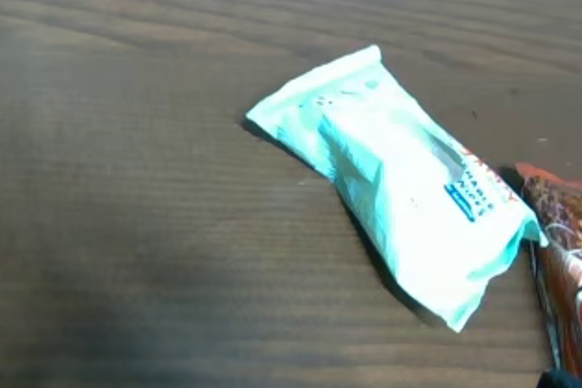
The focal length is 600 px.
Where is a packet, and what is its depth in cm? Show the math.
Position in the image: (444, 218)
Opposite edges: (303, 76), (492, 276)
Size in the image = √((492 − 303)² + (276 − 76)²) = 275 px
Actual size ≈ 11.6 cm
Distance = focal length × actual size / size in the image = 600 × 11.6 / 275 = 25.3 cm
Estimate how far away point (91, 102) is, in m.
0.271
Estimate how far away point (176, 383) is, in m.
0.206
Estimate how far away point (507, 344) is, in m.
0.241
